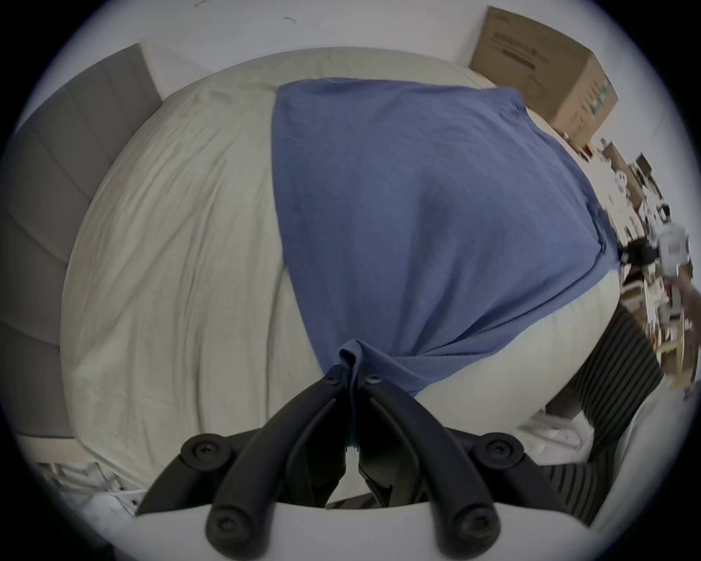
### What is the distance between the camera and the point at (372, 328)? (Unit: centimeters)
13 cm.

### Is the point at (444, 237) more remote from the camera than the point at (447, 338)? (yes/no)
Yes.

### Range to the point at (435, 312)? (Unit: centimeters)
14 cm.

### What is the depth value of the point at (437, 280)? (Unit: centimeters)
14 cm.

